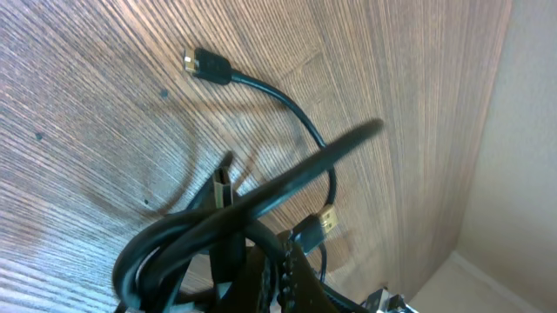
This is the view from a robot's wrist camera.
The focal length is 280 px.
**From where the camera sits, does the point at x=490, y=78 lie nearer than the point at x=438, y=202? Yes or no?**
yes

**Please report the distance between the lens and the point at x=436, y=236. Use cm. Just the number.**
66.1

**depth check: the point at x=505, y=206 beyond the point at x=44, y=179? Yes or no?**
yes

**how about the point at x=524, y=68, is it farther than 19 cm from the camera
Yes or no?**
yes

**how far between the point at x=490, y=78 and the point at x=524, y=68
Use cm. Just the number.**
3.8

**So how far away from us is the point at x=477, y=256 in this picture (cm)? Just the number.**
82.9

